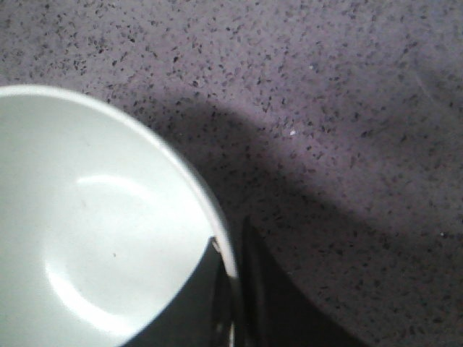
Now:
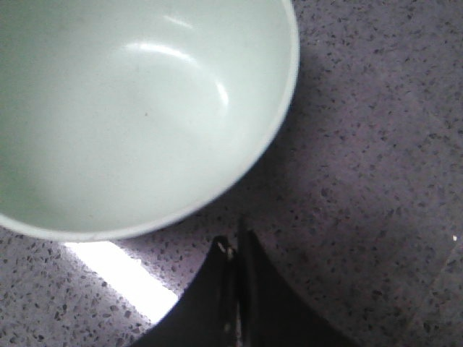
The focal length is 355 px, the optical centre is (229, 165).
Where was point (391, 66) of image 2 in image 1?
[384, 152]
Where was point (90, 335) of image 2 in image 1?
out of view
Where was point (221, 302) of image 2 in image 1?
on the gripper
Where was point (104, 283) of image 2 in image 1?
out of view
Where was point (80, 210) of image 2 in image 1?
out of view
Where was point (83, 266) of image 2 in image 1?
out of view
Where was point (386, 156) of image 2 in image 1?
[391, 270]
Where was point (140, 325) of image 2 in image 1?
out of view
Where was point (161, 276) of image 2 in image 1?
out of view
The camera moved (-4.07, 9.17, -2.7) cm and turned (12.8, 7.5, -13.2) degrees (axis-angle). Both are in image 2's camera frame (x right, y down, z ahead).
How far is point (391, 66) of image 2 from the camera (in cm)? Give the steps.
Same point in image 1: (384, 152)
Lens distortion: small
Corrected for the turn = (384, 152) rotated by (-12.8, -7.5, 13.2) degrees = (325, 260)
Disparity in y = 260 − 66 = 194 px
Pixels from centre = 260 − 165 = 95 px
Depth = (focal length × move down − pixels from centre × move ahead) / disparity = (355 × 9.17 − 95 × (-2.7)) / 194 = (3255.35 − (-256.5)) / 194 = 3511.85 / 194 = 18.1 cm
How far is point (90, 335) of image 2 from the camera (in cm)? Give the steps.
Same point in image 1: out of view, so can't triangulate
Estimated depth ≈ 14.9 cm
